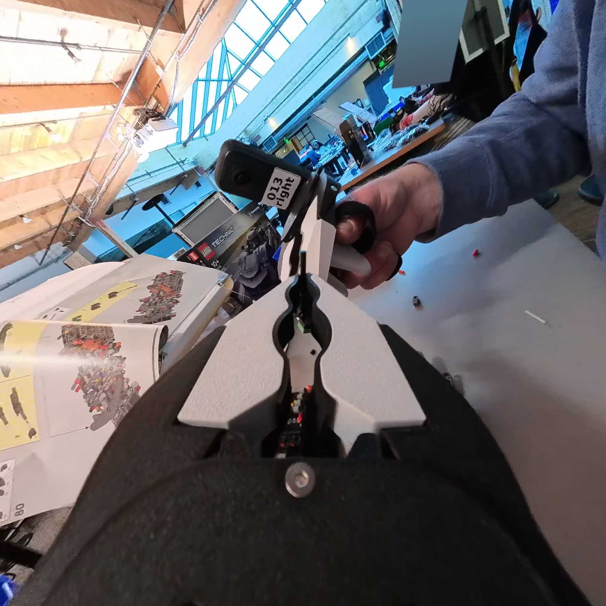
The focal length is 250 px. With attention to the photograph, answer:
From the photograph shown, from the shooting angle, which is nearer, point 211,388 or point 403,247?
point 211,388

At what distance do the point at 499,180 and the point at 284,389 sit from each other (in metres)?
0.310

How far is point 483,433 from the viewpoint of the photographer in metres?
0.061

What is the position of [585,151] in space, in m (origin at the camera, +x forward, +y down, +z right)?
(0.255, -0.152, 0.283)

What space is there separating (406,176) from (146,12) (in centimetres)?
479.0

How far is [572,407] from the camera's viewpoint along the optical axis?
0.198 meters

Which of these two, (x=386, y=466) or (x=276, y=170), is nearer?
(x=386, y=466)

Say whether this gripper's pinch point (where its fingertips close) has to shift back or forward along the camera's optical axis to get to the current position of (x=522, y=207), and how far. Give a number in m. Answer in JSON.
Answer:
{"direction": "forward", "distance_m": 0.260}

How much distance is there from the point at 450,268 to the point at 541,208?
0.503ft

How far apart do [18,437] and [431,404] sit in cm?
41.2

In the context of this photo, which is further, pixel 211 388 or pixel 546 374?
pixel 546 374

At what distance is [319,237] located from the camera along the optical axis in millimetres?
173

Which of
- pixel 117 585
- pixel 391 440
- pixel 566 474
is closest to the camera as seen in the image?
pixel 117 585

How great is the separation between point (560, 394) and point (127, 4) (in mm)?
4826

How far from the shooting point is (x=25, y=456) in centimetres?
26.7

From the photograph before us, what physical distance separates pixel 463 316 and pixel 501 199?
139mm

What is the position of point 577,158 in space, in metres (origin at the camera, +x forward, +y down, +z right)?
(0.256, -0.145, 0.276)

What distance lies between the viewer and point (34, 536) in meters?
2.211

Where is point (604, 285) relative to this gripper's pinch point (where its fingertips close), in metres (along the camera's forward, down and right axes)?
(0.100, -0.002, 0.299)

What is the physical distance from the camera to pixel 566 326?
0.244m

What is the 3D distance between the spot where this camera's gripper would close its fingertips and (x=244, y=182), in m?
0.146

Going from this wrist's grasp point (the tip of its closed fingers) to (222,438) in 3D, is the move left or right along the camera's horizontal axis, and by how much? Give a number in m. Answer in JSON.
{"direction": "left", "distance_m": 0.019}

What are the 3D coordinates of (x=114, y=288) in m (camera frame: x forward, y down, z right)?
(0.440, -0.025, -0.327)

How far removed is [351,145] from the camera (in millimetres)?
1851

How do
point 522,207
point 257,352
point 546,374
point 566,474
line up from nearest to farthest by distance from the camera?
point 257,352, point 566,474, point 546,374, point 522,207

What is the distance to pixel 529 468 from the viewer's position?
0.613 feet

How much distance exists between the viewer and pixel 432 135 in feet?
4.926
